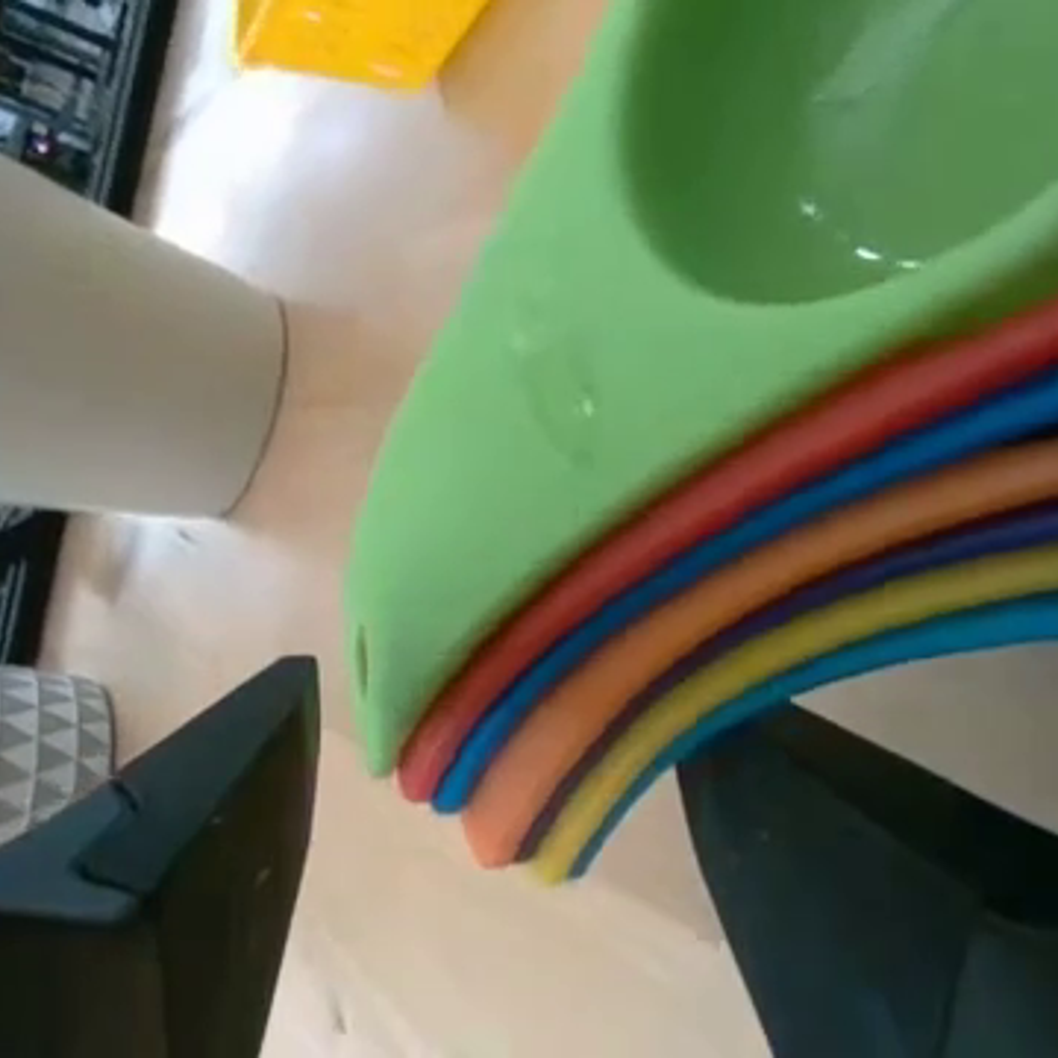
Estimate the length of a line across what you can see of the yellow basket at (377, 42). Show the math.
True size ≈ 6.2 cm
Edges: (236, 44), (456, 44)
Size in the image = 456 − 236 = 220 px
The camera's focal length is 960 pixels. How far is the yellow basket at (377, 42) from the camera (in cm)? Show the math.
Depth = focal length × true size / size in the image = 960 × 6.2 / 220 = 27.1 cm
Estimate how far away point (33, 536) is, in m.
0.66
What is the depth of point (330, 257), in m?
0.33
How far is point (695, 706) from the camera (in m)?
0.08
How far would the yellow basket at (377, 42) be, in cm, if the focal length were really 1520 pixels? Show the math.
Depth = focal length × true size / size in the image = 1520 × 6.2 / 220 = 42.8 cm
